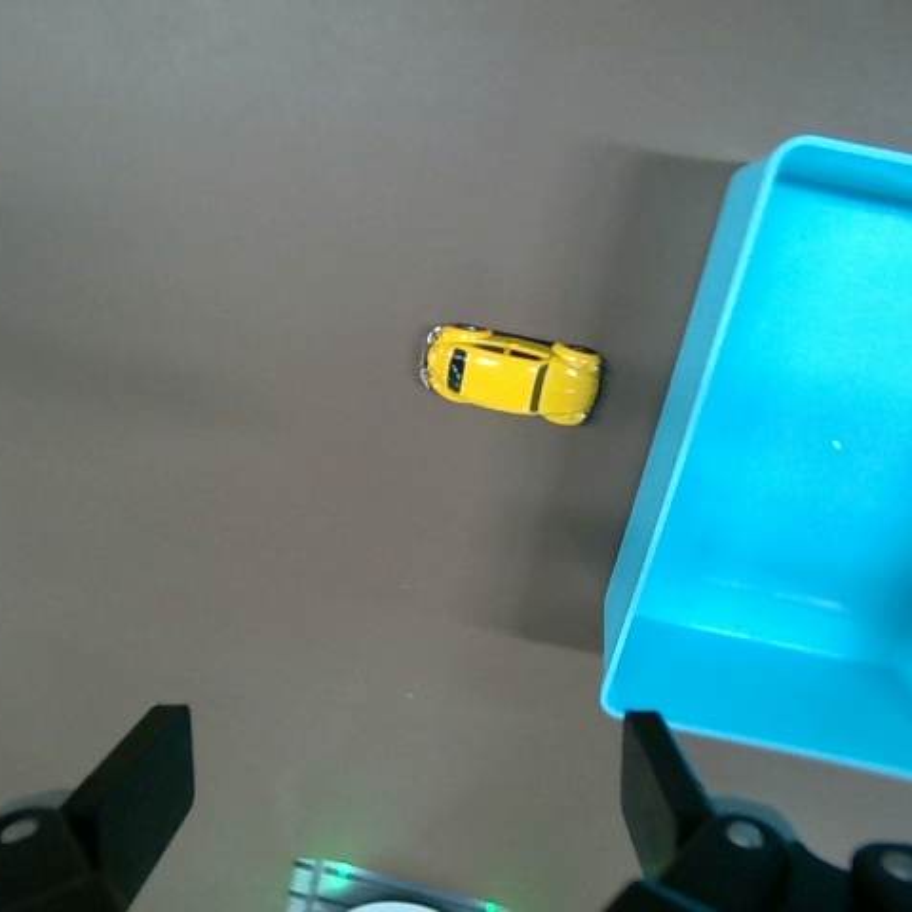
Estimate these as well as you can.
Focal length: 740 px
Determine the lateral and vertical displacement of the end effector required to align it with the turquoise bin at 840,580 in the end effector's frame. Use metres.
It's 0.270 m right and 0.061 m down.
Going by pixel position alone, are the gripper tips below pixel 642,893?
No.
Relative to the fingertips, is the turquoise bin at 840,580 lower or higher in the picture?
The turquoise bin at 840,580 is higher in the picture.
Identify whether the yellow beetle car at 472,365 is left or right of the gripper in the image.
Confirmed: right.
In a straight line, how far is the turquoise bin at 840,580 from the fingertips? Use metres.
approx 0.426 m
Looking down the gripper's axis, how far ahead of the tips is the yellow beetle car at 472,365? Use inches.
11.0 in forward.
